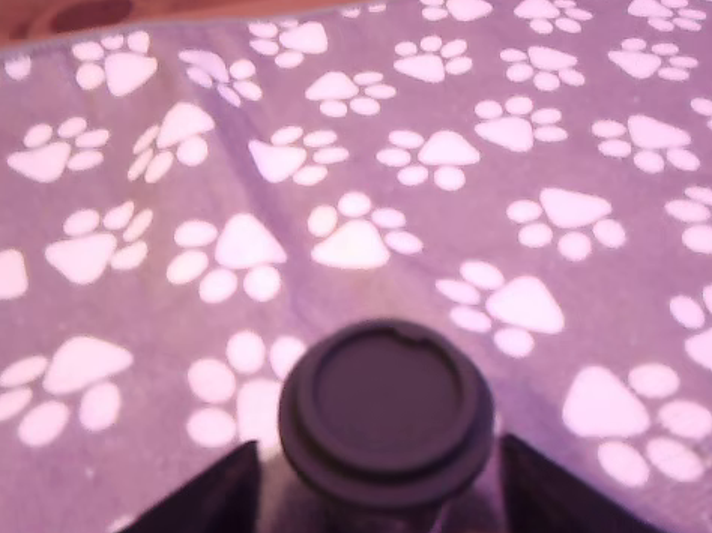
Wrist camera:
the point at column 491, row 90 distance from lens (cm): 24.9
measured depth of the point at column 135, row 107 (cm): 23.3
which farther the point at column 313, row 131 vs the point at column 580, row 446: point at column 313, row 131
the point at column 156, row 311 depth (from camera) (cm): 17.2
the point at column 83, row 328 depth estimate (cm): 16.9
